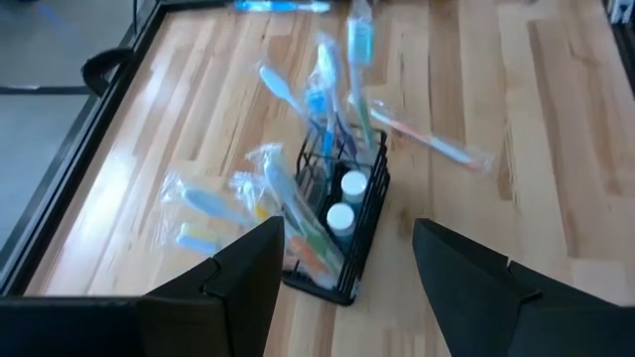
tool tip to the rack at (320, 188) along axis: 192 mm.
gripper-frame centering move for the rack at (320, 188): 9 mm left and 57 mm down.
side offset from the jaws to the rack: 9 mm left.
